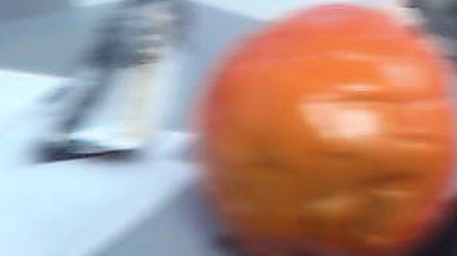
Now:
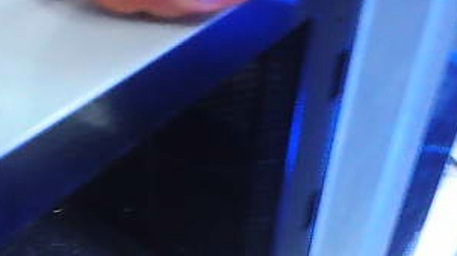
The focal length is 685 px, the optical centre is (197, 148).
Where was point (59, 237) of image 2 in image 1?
out of view
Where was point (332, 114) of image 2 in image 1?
out of view
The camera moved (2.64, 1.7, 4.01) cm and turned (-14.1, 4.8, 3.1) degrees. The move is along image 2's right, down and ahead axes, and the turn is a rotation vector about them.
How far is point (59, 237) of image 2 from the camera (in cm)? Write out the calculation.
In image 1: out of view, so can't triangulate
Estimated depth ≈ 39.8 cm
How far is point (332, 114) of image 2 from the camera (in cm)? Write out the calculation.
In image 1: out of view, so can't triangulate
Estimated depth ≈ 29.8 cm
